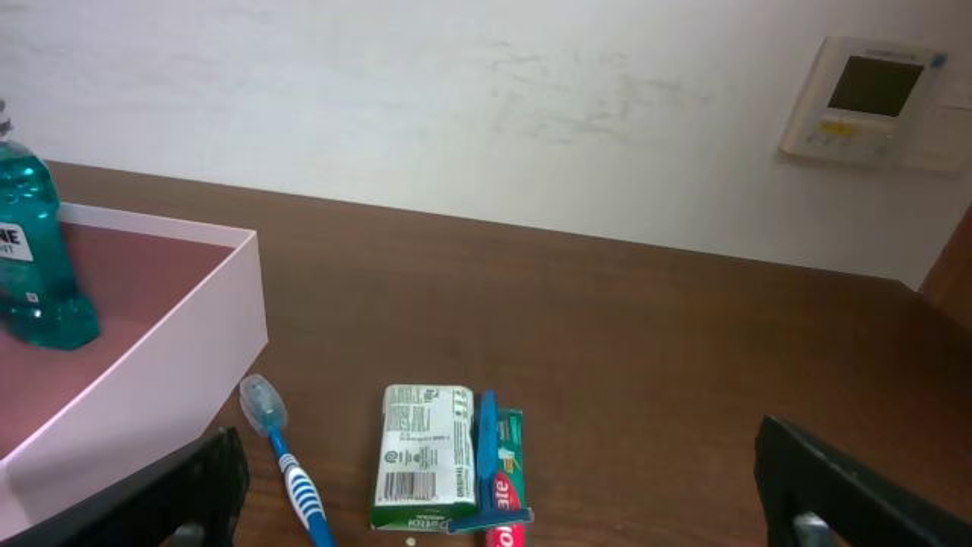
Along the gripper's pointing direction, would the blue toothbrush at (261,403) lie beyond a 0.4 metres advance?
Nope
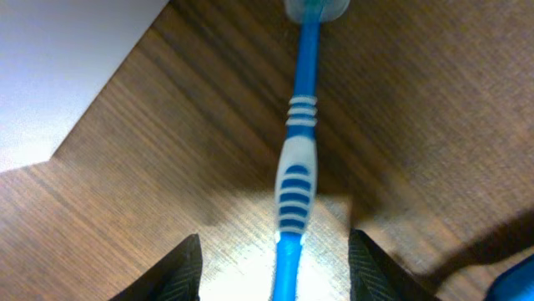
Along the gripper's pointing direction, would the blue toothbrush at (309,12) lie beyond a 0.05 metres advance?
Nope
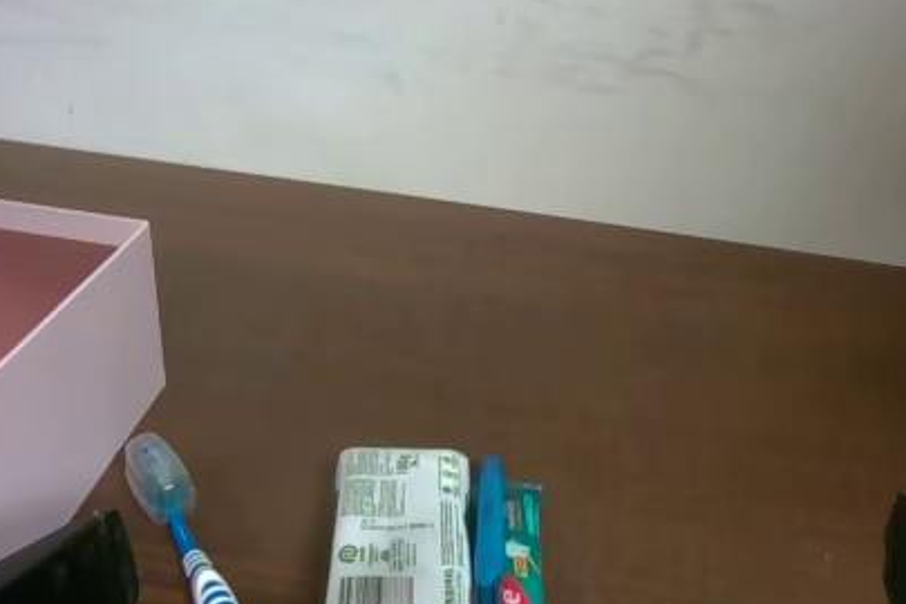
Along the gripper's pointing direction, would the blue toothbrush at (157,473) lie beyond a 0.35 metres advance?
Nope
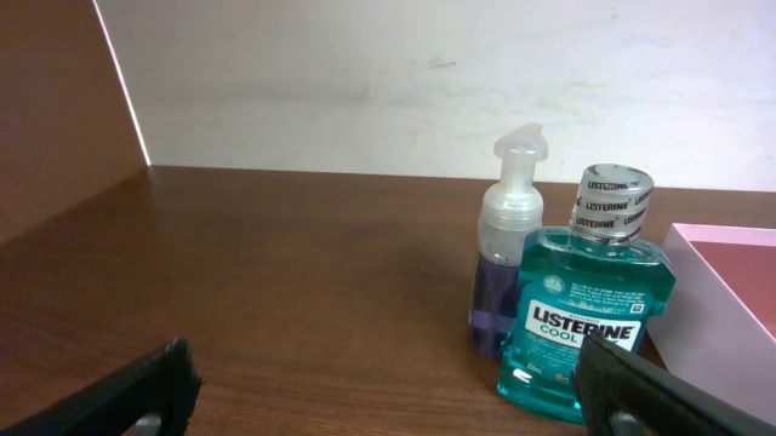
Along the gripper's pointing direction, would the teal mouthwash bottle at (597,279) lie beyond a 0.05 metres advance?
Yep
